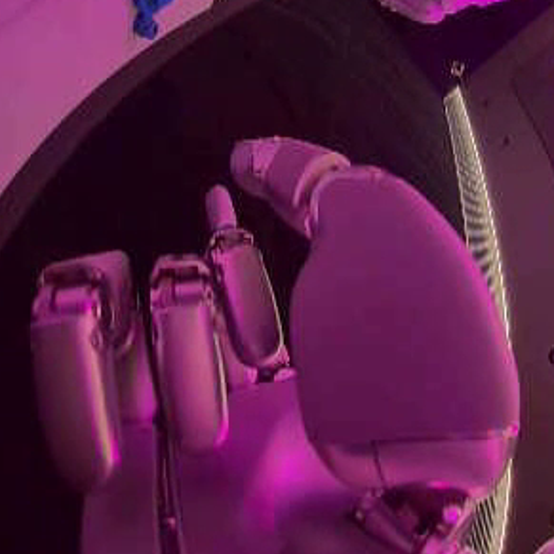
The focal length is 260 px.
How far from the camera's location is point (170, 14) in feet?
0.731

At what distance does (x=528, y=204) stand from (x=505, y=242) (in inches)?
10.15

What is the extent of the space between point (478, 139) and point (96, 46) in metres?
2.411

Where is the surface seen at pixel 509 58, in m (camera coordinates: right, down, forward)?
(2.154, -1.555, 1.379)

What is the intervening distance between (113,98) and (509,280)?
5.761ft

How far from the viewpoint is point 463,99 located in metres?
1.839

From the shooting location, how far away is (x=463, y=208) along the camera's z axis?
5.032 ft

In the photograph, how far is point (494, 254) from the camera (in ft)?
4.030

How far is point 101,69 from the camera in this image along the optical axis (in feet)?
0.604

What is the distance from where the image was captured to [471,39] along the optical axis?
162.1 centimetres

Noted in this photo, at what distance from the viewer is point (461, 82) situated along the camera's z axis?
192.4cm

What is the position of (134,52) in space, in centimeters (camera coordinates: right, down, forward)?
(-16.4, -19.0, 21.4)

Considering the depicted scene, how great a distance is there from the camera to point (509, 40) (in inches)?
54.20

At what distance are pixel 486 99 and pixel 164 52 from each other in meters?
2.605

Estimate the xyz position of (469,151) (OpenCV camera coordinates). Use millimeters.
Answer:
(1584, -788, 1629)

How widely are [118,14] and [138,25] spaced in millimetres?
28

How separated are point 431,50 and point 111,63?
3009 millimetres

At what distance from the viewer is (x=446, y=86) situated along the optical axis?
2.068m
